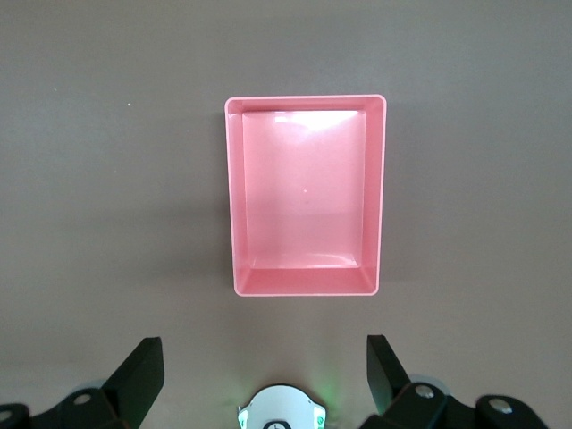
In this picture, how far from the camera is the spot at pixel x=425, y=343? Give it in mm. Looking through the camera, the spot at pixel x=425, y=343 is about 706 mm away.
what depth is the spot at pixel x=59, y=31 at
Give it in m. The camera sees the spot at pixel x=59, y=31 at a depth of 0.588 m.
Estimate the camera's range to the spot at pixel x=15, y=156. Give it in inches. From the viewpoint of this photo, the spot at pixel x=15, y=156 is 25.2 in away.
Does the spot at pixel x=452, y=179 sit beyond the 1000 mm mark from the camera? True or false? False.
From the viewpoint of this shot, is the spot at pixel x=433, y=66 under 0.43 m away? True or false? False.
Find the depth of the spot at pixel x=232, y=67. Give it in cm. From the viewpoint of this photo, the spot at pixel x=232, y=67 is 59.5 cm away.
